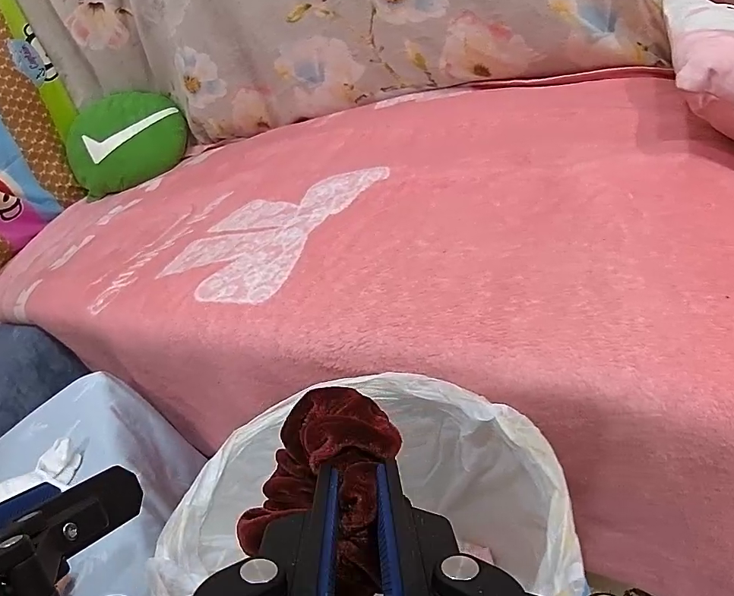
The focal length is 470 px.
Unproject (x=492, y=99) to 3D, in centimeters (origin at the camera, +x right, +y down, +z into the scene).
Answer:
(20.2, -33.0, 70.2)

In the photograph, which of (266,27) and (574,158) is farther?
(266,27)

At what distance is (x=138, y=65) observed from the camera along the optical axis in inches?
42.41

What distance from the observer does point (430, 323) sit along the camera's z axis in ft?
1.034

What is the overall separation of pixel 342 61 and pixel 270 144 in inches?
9.08

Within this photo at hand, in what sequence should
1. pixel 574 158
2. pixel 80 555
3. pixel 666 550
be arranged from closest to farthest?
pixel 666 550, pixel 80 555, pixel 574 158

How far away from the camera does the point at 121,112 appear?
1.105 metres

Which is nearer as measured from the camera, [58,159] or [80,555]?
[80,555]

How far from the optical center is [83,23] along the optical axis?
3.080 feet

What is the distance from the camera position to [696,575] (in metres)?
0.239

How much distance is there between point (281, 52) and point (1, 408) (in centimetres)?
89.7

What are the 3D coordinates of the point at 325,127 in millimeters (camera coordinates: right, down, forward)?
(-77, -329, 862)

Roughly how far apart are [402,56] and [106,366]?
2.465 ft

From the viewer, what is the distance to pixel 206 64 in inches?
39.12

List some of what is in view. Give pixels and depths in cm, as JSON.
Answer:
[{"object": "red scrunchie", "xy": [337, 434], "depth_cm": 13.0}]

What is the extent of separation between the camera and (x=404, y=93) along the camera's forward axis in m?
0.904

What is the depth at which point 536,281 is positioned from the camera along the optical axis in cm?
31.7

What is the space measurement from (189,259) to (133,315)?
99 millimetres
